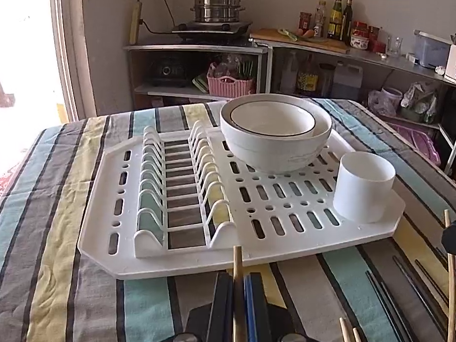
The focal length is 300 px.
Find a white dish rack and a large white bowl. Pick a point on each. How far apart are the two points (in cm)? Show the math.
White dish rack: pixel (171, 202), depth ≈ 37.1 cm
Large white bowl: pixel (278, 153), depth ≈ 36.4 cm
Offset across the image ≈ 14.5 cm
Depth offset = 37.1 − 36.4 = 0.7 cm
Distance = √(offset across the image² + depth offset²) = √(14.5² + 0.7²) = 14.5 cm
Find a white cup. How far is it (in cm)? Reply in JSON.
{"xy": [368, 193], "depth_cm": 31.5}
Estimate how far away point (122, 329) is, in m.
0.24
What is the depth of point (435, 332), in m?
0.24
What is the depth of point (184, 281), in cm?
28.5
